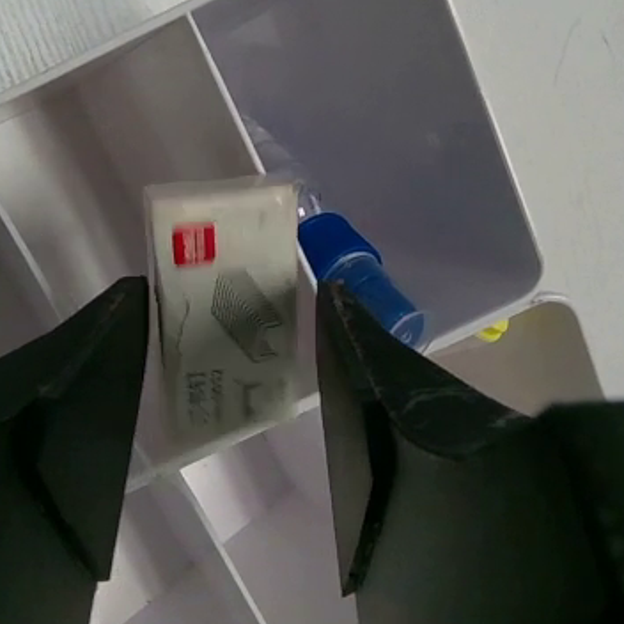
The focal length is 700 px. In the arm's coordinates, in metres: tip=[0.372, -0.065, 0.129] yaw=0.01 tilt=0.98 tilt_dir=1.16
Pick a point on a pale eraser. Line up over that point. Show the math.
Pale eraser: pixel (222, 234)
Where the gripper would land: (229, 292)
Offset right in the image ≈ -0.009 m
Offset up in the image ≈ 0.013 m
Image right, in the arm's axes = (cos(yaw), sin(yaw)) = (cos(0.01), sin(0.01)) = (1.000, 0.010)
Image up, in the arm's axes = (-sin(yaw), cos(yaw)) = (-0.010, 1.000)
Move = offset right × image right + offset up × image up = -0.009 × (1.000, 0.010) + 0.013 × (-0.010, 1.000) = (-0.009, 0.013) m
Goal = tip + move = (0.372, -0.065) + (-0.009, 0.013) = (0.363, -0.052) m
Distance to move = √((-0.009)² + 0.013²) = 0.016 m
Lined up before the move (within 0.02 m)? 0.016 < 0.02, so yes
